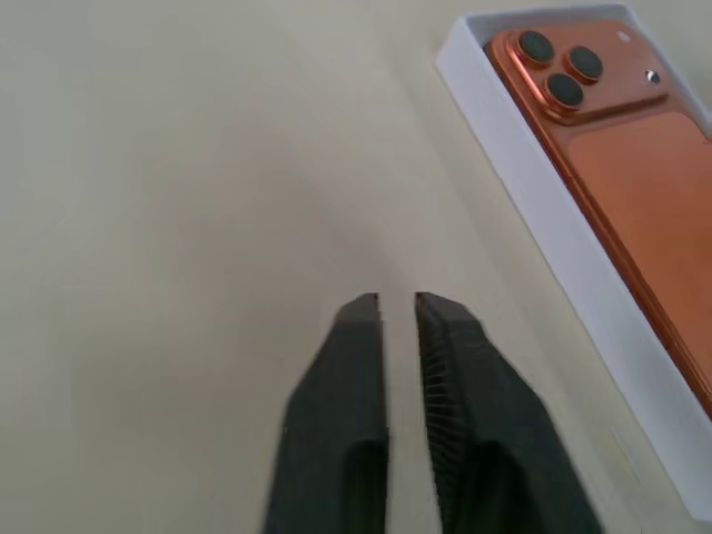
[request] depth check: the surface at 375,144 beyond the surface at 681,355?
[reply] yes
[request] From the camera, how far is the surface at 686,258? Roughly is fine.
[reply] about 5 inches
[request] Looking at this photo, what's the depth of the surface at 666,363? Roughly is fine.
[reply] about 5 inches
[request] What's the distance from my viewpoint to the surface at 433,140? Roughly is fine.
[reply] about 6 inches
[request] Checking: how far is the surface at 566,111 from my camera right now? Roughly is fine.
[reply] about 6 inches
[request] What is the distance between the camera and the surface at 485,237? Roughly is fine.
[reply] about 6 inches
